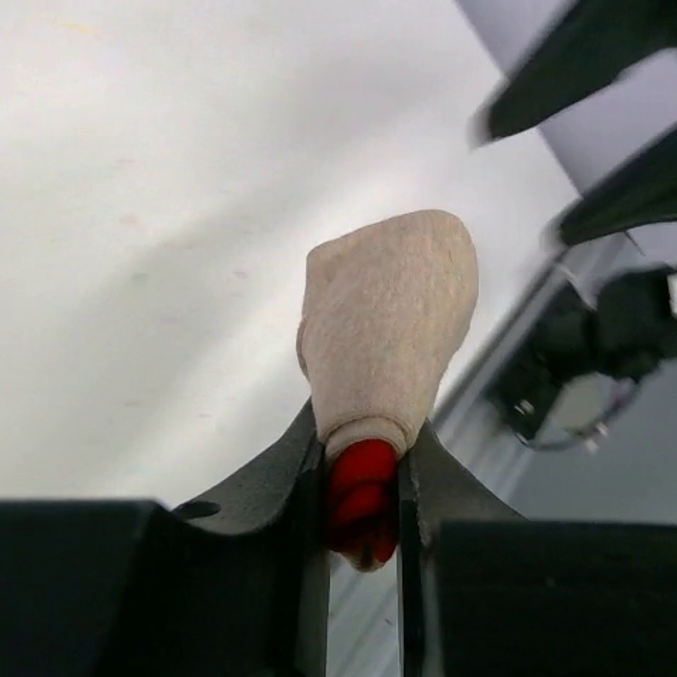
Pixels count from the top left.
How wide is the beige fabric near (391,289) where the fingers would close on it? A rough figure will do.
4 cm
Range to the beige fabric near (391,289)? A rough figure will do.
12 cm
